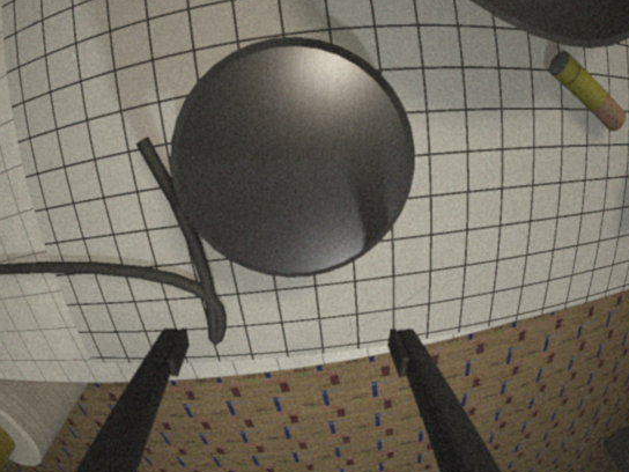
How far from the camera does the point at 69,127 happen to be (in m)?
0.14

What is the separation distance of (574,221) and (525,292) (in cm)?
4.8

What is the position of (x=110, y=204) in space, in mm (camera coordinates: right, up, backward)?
(-96, 15, -154)

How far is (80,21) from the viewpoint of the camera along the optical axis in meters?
0.12

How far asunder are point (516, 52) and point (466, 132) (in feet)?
0.15

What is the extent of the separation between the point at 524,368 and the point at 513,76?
1.72 m

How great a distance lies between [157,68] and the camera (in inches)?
5.29

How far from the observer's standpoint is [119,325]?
7.02 inches

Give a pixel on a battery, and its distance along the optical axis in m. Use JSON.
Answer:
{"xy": [587, 90], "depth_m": 0.130}

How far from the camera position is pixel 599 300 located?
134.2 cm

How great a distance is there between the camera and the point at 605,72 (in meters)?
0.14

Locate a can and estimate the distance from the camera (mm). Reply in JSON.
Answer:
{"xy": [293, 156], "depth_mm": 117}

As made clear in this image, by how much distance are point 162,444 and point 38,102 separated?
1.90 metres

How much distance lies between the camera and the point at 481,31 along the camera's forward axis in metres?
0.13

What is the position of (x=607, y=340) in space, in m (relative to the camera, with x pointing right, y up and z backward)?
(1.529, -0.546, -1.445)

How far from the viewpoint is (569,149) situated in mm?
154
